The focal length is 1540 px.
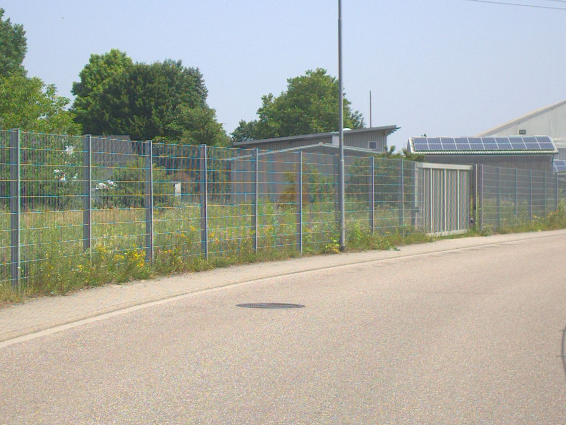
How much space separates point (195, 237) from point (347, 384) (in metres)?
13.3

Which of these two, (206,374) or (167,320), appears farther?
(167,320)

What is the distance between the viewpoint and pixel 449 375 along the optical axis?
1241cm

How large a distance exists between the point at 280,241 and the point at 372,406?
18157 millimetres

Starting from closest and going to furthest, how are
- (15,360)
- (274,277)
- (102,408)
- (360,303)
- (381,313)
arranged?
(102,408) → (15,360) → (381,313) → (360,303) → (274,277)

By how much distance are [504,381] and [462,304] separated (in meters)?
7.42

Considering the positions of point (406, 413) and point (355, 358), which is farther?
point (355, 358)

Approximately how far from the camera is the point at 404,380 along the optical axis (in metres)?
12.1

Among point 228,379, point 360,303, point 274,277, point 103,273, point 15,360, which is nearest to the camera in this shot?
point 228,379

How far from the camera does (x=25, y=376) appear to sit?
469 inches

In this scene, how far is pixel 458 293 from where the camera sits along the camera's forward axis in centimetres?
2136

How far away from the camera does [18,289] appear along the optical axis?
18213mm

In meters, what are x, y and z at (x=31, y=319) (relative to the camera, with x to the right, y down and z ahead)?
(-2.67, 1.13, 16.23)

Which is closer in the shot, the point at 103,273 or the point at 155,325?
the point at 155,325

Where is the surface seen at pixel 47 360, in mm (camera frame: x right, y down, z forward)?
(-1989, 1236, 12922)

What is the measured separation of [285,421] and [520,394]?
7.38 feet

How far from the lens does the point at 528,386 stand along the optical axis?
1178cm

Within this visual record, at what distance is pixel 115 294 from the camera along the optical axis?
64.0 ft

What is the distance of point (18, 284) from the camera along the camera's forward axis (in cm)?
1825

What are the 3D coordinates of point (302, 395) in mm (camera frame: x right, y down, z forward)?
(142, 1310, 11151)

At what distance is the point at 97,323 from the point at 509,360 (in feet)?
15.7

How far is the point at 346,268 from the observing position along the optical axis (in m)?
26.9

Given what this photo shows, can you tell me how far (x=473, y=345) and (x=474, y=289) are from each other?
7.59 meters
